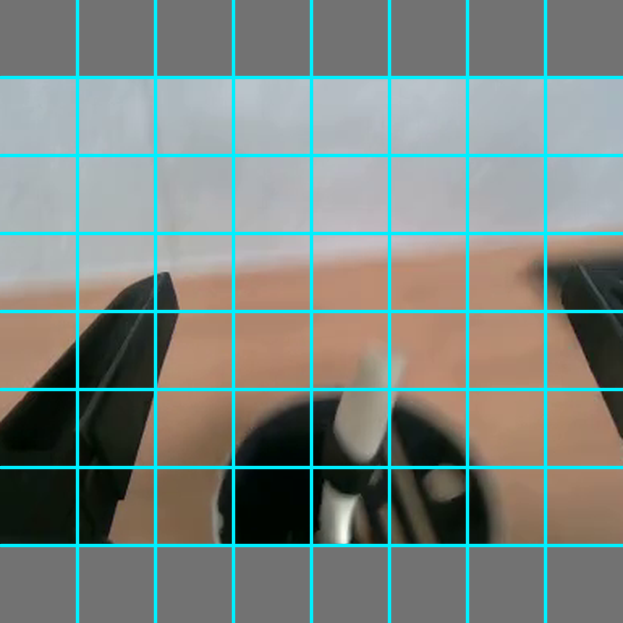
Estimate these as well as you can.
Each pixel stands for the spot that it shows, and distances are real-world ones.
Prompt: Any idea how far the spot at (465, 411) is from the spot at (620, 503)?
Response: ~0.176 m

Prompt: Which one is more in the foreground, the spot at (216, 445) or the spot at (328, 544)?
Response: The spot at (328, 544)

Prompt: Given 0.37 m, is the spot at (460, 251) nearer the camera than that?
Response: Nope

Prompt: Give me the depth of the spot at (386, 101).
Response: ~0.697 m

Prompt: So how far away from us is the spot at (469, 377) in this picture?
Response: ~0.634 m

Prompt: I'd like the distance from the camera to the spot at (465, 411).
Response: ~0.590 m

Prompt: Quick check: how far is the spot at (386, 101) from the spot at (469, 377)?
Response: ~0.379 m

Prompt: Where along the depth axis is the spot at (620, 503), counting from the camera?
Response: ~0.508 m

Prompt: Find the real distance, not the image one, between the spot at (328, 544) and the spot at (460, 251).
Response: ~0.694 m

